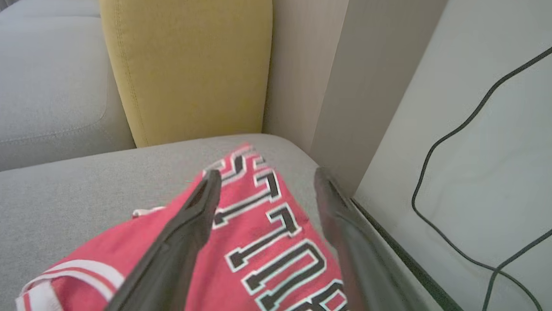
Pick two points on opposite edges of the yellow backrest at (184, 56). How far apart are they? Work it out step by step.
Physical span ≈ 30.0 cm
Edge pixels: (109, 56), (270, 56)
Span in the image = 270 - 109 = 161 px
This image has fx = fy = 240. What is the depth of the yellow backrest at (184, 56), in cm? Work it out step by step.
Distance from the camera = focal length * physical span / span in the image = 240 * 30.0 / 161 = 44.7 cm
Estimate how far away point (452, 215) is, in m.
0.492
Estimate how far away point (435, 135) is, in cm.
49.6
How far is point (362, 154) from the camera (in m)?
0.620
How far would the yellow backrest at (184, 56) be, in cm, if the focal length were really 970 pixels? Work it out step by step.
Distance from the camera = focal length * physical span / span in the image = 970 * 30.0 / 161 = 180.7 cm
